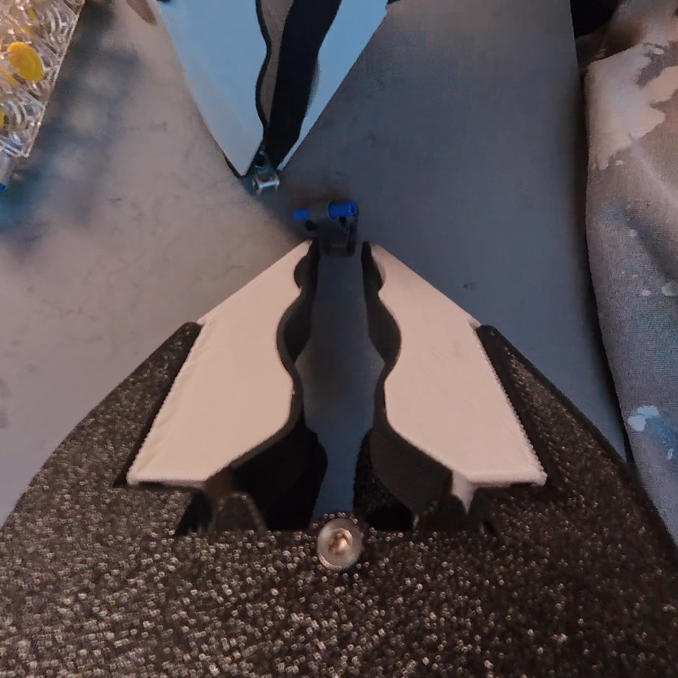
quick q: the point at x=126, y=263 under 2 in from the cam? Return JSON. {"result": false}
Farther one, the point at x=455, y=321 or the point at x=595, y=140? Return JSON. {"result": "point at x=595, y=140"}
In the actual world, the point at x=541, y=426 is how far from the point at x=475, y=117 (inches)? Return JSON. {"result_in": 6.8}
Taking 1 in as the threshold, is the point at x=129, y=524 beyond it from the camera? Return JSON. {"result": true}
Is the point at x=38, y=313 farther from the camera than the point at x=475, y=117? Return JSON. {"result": false}
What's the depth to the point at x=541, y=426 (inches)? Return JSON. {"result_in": 2.9}
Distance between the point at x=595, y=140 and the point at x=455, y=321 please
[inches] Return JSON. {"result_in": 6.5}
